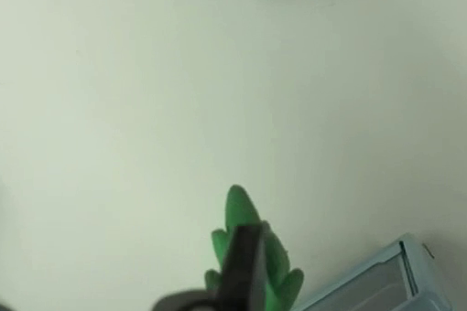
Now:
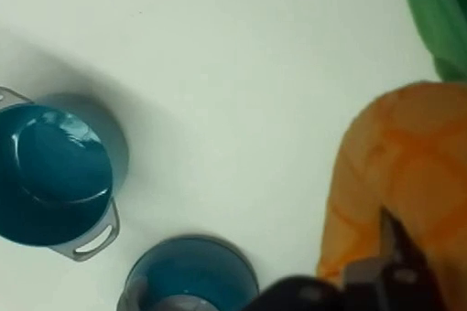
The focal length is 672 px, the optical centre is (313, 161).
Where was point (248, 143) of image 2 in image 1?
[64, 231]
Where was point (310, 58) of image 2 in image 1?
[141, 170]
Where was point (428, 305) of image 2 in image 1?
on the gripper
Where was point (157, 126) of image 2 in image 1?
out of view
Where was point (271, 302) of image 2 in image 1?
on the gripper
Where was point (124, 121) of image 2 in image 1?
out of view
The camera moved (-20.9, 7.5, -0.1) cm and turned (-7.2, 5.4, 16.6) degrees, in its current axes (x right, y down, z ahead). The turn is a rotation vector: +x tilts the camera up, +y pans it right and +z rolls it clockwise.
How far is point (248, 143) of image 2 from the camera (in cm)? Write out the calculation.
In image 1: (64, 231)
Lens distortion: small
Corrected for the turn = (64, 231) rotated by (7.2, -5.4, -16.6) degrees = (13, 228)
Shift in x = 13 - 248 = -235 px
Pixels from centre = 13 - 313 = -300 px
Depth = (focal length * move right - pixels from centre * move ahead) / shift = (672 * (-20.9) - (-300) * (-0.1)) / (-235) = (-14044.8 - 30) / (-235) = -14074.8 / (-235) = 59.9 cm
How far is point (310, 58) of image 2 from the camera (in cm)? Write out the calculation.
In image 1: (141, 170)
Lens distortion: small
Corrected for the turn = (141, 170) rotated by (7.2, -5.4, -16.6) degrees = (70, 145)
Shift in x = 70 - 310 = -240 px
Pixels from centre = 70 - 313 = -243 px
Depth = (focal length * move right - pixels from centre * move ahead) / shift = (672 * (-20.9) - (-243) * (-0.1)) / (-240) = (-14044.8 - 24.3) / (-240) = -14069.1 / (-240) = 58.6 cm
